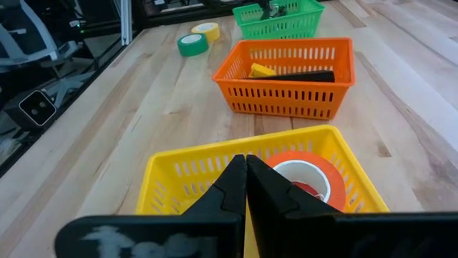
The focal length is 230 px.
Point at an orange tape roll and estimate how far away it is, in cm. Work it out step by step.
Position in the image: (301, 165)
Edges: (281, 153), (345, 193)
Span in the image = √((345 − 281)² + (193 − 153)²) = 75 px
Physical span ≈ 5.0 cm
Depth = focal length × physical span ÷ span in the image = 230 × 5.0 ÷ 75 = 15.3 cm
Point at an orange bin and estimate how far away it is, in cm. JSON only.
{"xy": [305, 99], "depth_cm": 25.0}
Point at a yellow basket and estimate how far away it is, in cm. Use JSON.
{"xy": [183, 170], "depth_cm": 19.6}
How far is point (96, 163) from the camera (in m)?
0.279
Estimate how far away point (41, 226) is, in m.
0.224
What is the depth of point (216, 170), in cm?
19.5
